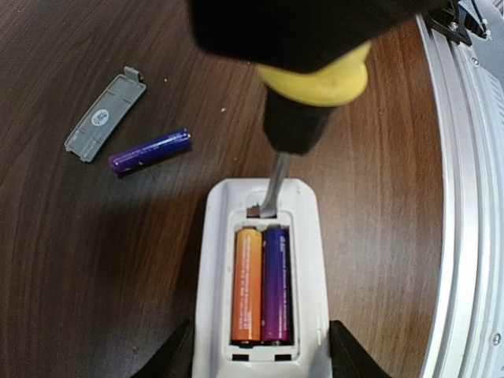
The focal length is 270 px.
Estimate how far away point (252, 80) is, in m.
0.152
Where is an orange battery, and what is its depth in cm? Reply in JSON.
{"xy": [246, 323], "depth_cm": 8.2}
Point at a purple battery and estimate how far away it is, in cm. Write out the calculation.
Location: (163, 146)
Edges: (147, 142), (154, 161)
Span in pixels = √((154 - 147)² + (161 - 142)²) = 20 px
Real span ≈ 1.0 cm
Distance from the camera = focal length · real span / span in pixels = 270 · 1.0 / 20 = 13.5 cm
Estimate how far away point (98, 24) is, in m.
0.150
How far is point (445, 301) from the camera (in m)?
0.135
